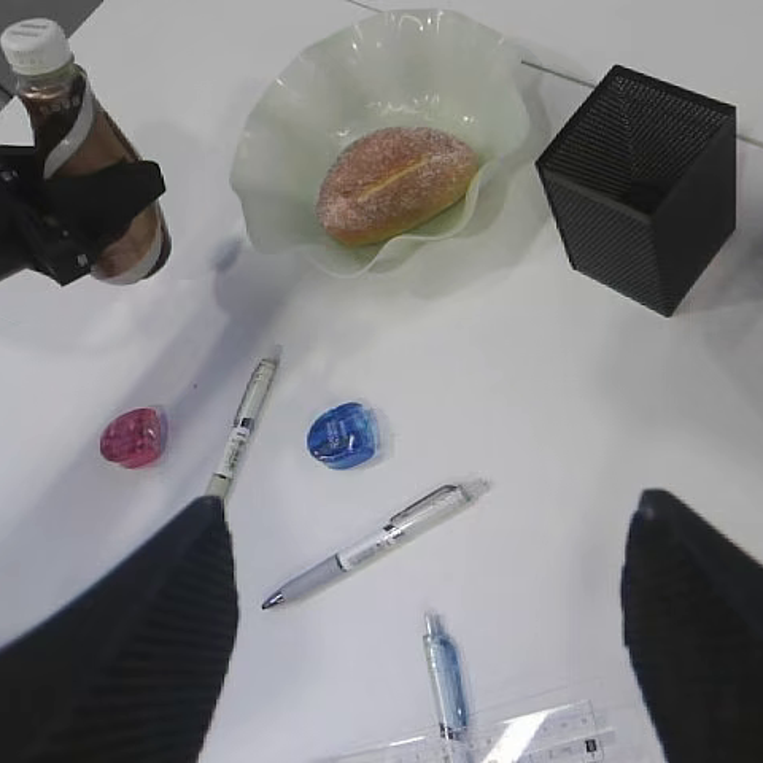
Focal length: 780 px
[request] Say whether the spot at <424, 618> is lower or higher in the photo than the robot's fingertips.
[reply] lower
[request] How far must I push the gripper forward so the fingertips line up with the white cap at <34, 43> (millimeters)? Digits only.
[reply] 343
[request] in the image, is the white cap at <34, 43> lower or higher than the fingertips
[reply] higher
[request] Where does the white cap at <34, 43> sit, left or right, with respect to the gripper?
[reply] left
